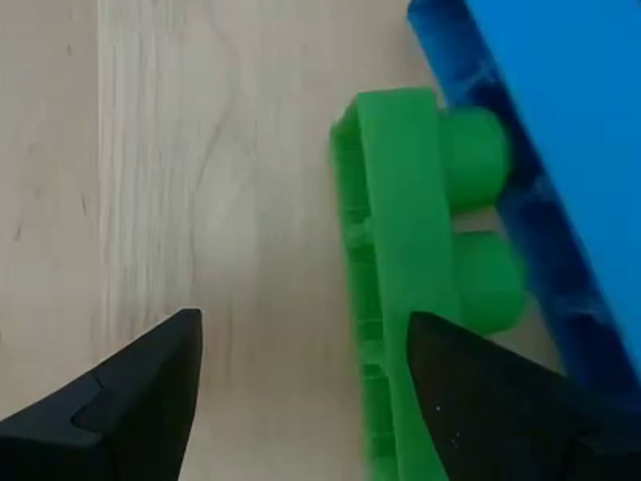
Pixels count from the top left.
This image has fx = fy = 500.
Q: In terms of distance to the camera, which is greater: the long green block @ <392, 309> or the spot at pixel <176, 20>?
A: The spot at pixel <176, 20>.
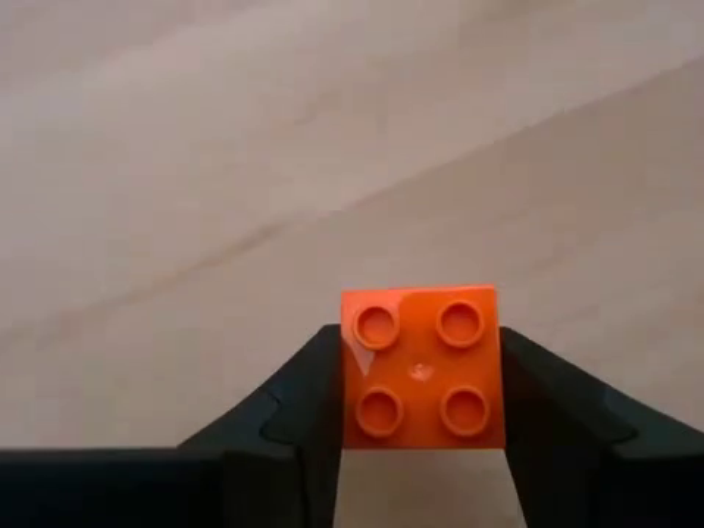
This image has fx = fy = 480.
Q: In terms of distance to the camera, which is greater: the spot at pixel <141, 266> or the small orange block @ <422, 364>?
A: The spot at pixel <141, 266>.
